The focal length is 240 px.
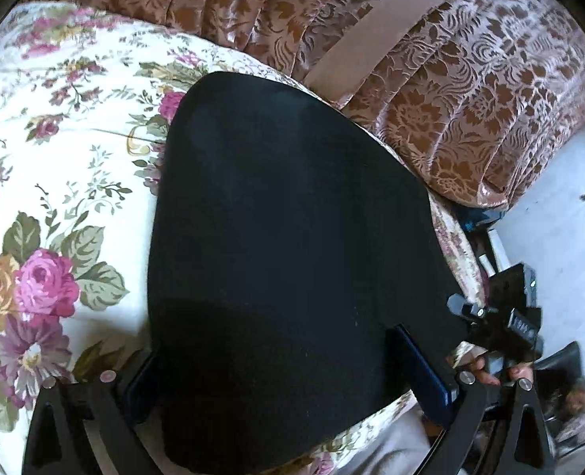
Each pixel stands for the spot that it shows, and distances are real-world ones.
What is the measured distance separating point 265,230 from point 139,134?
0.379 ft

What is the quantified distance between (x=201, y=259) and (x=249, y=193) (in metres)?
0.051

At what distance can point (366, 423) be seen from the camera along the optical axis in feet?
0.429

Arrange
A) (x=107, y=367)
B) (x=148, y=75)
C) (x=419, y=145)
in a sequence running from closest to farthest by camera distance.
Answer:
1. (x=107, y=367)
2. (x=148, y=75)
3. (x=419, y=145)

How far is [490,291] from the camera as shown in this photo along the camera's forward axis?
295 mm

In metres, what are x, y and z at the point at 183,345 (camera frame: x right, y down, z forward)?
(-0.045, 0.044, 0.086)

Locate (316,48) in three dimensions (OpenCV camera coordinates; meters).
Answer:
(0.056, -0.424, 0.420)

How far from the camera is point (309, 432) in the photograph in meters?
0.087

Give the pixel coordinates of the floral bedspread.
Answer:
[52,166]

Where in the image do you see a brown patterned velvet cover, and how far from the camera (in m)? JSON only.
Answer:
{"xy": [469, 95], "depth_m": 0.474}

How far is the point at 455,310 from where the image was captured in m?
0.191

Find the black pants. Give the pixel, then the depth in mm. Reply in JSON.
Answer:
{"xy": [282, 254], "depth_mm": 134}

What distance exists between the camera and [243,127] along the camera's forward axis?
16.2cm

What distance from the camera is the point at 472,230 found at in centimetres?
86.6

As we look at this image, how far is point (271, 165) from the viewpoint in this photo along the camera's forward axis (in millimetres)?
159

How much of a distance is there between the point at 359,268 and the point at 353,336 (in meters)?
0.049

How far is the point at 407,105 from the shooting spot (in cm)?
58.4

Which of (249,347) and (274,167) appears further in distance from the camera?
(274,167)

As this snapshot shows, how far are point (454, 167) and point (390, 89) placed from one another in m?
0.326

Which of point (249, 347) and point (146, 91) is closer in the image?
point (249, 347)
